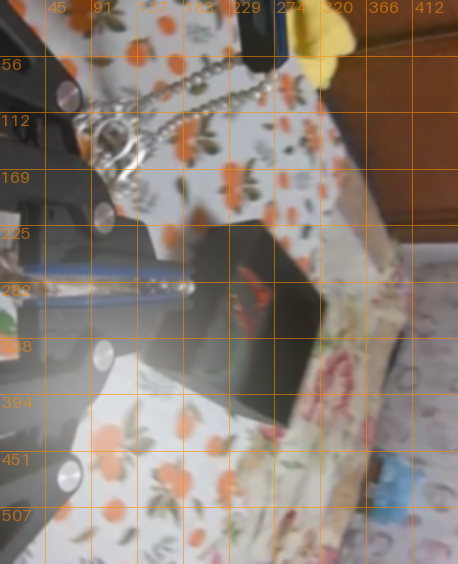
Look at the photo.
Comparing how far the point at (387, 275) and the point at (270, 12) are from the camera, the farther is the point at (387, 275).
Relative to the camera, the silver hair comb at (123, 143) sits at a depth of 25 cm.
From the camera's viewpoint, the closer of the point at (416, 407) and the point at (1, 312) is the point at (1, 312).
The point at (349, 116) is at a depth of 105 cm.
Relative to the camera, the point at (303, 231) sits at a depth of 43 cm.
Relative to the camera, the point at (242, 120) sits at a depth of 36 cm.
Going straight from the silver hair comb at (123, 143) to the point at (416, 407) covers 209 cm.
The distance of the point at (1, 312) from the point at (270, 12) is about 22 cm.
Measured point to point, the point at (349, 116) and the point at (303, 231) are 80 cm apart.
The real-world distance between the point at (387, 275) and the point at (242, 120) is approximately 111 cm.
